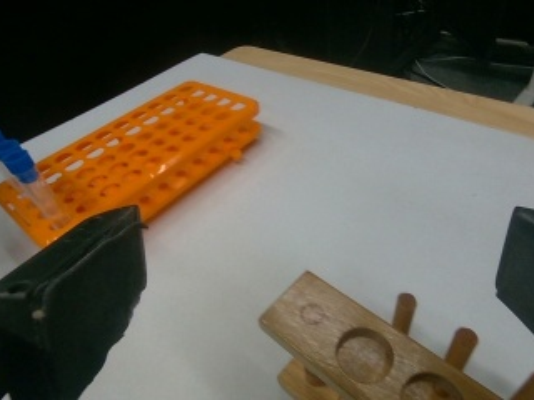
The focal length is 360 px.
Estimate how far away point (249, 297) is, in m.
0.27
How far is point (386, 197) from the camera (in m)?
0.33
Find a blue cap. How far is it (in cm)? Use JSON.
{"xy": [19, 162], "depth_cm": 23.9}
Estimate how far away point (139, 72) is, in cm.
119.4
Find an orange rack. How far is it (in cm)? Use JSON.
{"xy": [134, 164], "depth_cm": 33.0}
